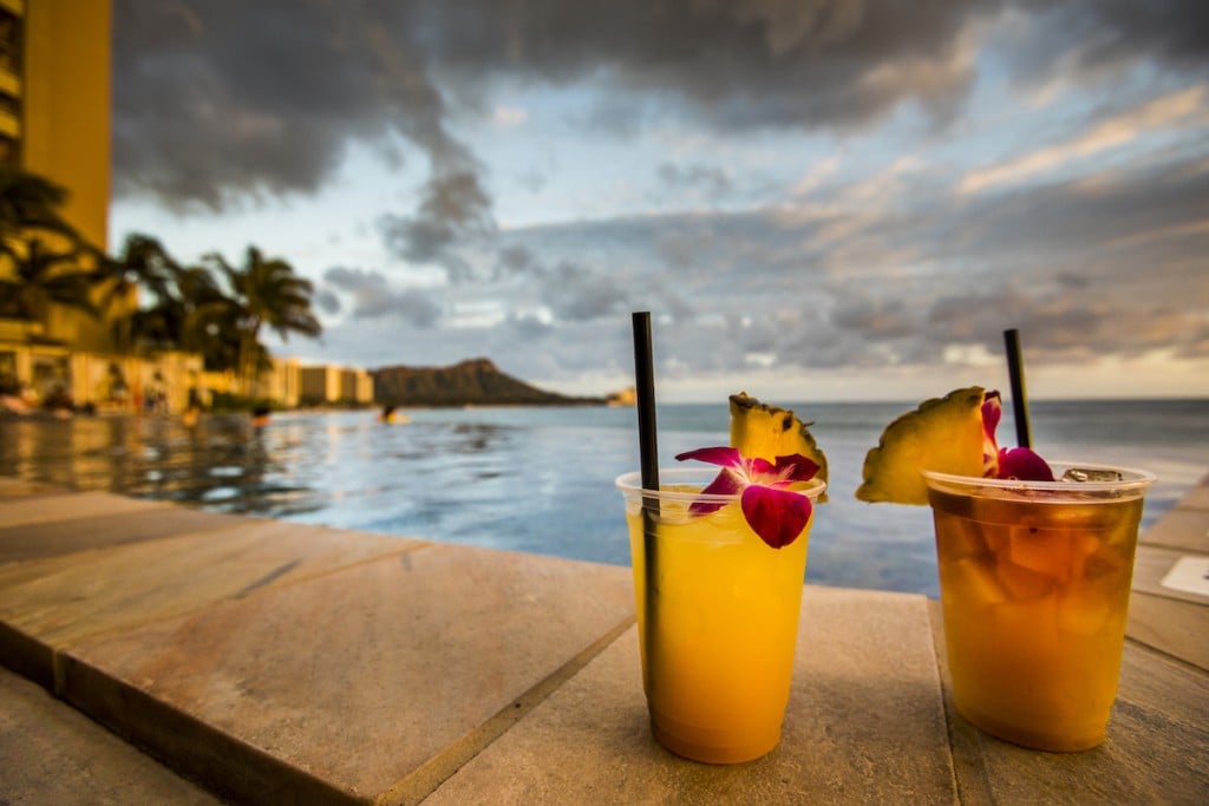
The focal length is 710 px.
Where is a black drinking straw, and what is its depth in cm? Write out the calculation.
Position in the image: (648, 470)
Endpoints: (645, 310), (648, 688)
Span in the image = √((648 - 645)² + (688 - 310)²) = 378 px
Real span ≈ 16.0 cm
Distance = focal length · real span / span in the image = 710 · 16.0 / 378 = 30.1 cm
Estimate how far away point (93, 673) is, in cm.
38.2
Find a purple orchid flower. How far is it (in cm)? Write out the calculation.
Position in the image: (759, 491)
Endpoints: (681, 453), (809, 516)
Span in the image = √((809 - 681)² + (516 - 453)²) = 143 px
Real span ≈ 5.4 cm
Distance = focal length · real span / span in the image = 710 · 5.4 / 143 = 26.8 cm
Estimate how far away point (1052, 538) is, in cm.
29.1
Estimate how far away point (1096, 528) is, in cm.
28.9
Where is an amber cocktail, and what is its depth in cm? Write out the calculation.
Position in the image: (1038, 598)
Endpoints: (1033, 746), (1054, 465)
Span in the image = √((1054 - 1033)² + (746 - 465)²) = 282 px
Real span ≈ 11.8 cm
Distance = focal length · real span / span in the image = 710 · 11.8 / 282 = 29.7 cm
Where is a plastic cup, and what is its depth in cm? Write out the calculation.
Position in the image: (711, 618)
Endpoints: (690, 469), (736, 761)
Span in the image = √((736 - 690)² + (761 - 469)²) = 296 px
Real span ≈ 12.2 cm
Distance = focal length · real span / span in the image = 710 · 12.2 / 296 = 29.3 cm
